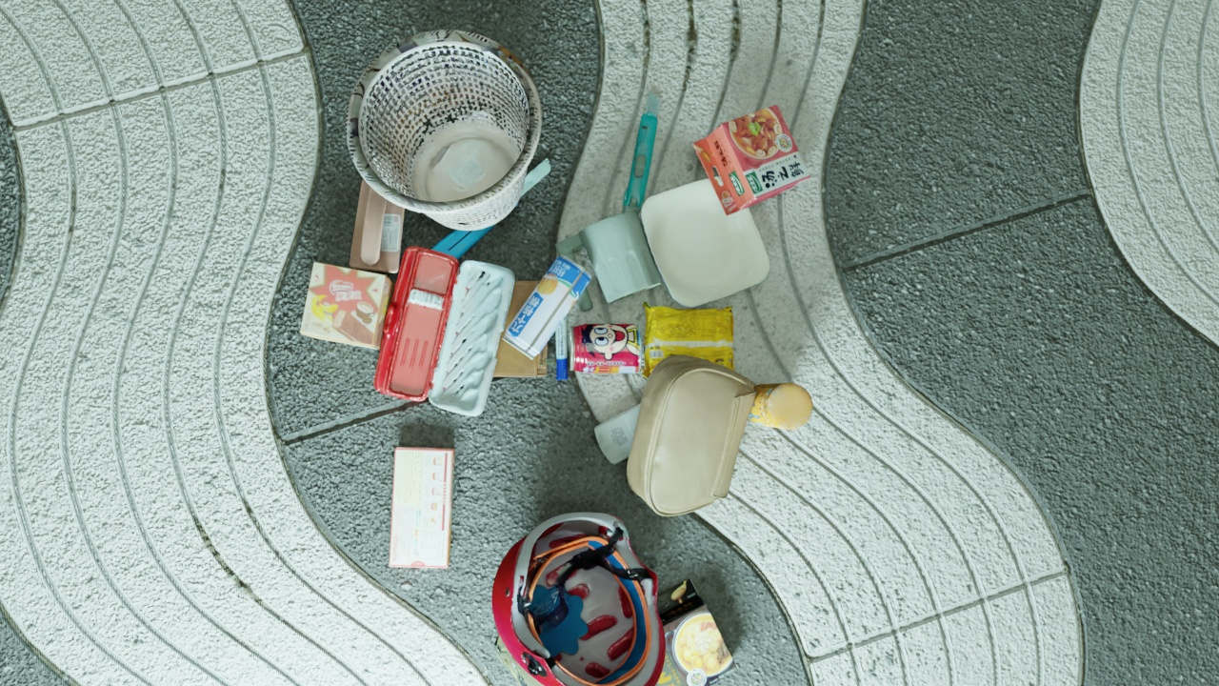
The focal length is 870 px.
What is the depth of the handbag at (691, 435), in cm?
113.5
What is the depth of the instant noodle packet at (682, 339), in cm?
118.8
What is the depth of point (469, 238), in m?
1.181
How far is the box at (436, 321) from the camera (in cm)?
115.1
